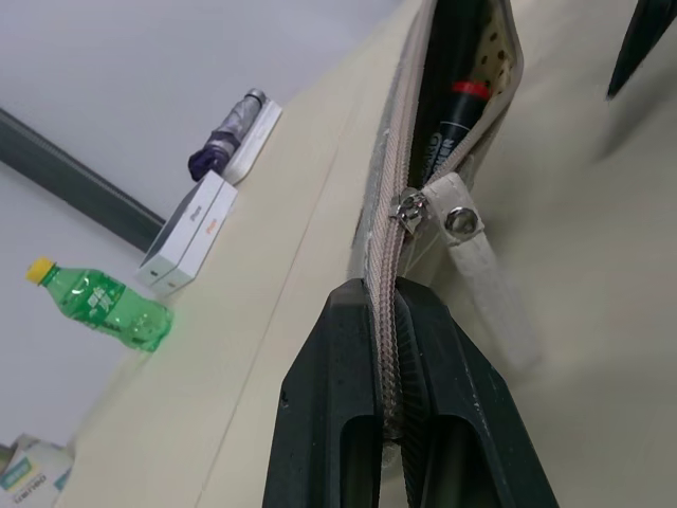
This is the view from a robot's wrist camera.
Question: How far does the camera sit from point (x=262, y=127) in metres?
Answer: 0.711

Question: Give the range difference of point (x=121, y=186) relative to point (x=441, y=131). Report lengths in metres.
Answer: 0.755

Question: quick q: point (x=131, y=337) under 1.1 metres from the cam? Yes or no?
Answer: yes

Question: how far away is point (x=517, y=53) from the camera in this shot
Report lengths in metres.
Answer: 0.133

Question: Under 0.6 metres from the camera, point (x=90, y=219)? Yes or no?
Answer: no

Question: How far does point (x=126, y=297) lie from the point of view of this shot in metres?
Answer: 0.458

